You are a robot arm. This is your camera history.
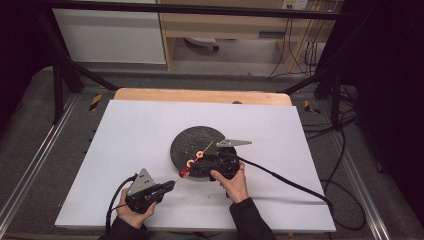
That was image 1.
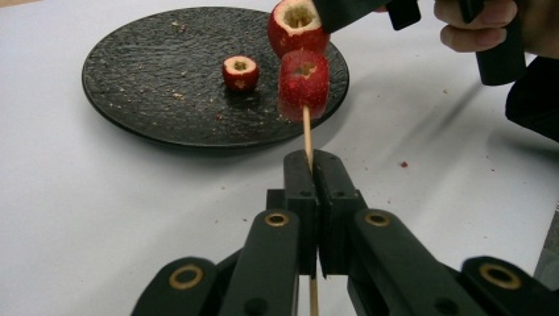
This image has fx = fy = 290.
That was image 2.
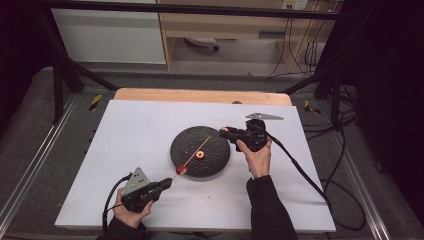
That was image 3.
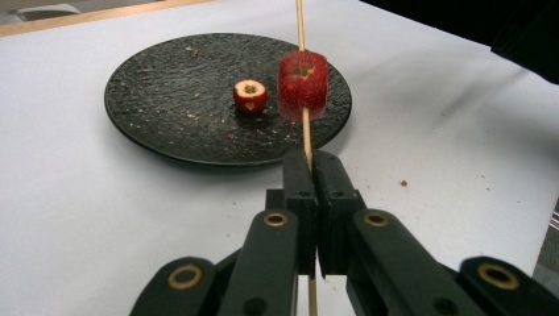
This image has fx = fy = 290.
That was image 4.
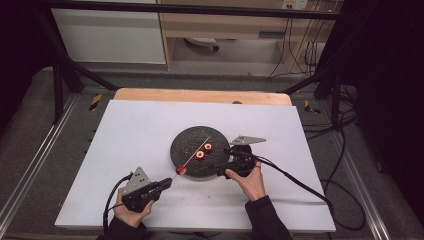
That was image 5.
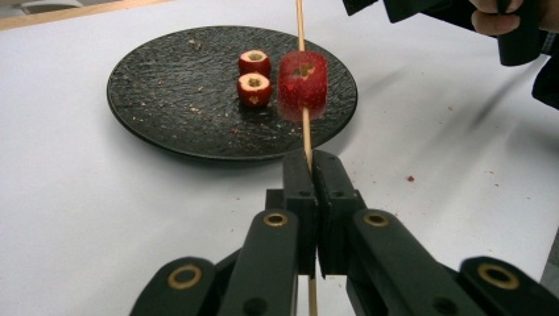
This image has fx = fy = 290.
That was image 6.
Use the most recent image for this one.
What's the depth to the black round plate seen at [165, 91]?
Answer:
Approx. 9 inches
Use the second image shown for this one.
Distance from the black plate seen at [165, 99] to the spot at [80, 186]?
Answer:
Approx. 3 inches
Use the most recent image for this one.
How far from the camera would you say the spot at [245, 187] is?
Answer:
Approx. 8 inches
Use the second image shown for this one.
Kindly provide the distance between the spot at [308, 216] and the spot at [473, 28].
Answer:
Approx. 8 inches
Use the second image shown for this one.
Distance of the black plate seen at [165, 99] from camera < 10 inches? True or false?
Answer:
True
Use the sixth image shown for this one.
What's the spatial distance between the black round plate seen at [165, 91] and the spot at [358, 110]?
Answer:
Approx. 7 inches
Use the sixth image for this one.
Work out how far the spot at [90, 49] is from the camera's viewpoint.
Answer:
Approx. 12 inches
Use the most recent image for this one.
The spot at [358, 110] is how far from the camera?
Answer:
Approx. 11 inches
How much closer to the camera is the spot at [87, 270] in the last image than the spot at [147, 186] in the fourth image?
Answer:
2 inches
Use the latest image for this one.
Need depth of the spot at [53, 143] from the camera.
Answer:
Approx. 8 inches
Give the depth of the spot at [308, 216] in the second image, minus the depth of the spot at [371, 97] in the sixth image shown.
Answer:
-8 inches
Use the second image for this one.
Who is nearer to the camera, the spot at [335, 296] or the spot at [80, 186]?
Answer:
The spot at [335, 296]
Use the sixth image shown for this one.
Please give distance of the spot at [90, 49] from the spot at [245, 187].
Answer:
Approx. 10 inches
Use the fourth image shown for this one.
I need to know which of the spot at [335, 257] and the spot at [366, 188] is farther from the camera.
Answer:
The spot at [366, 188]
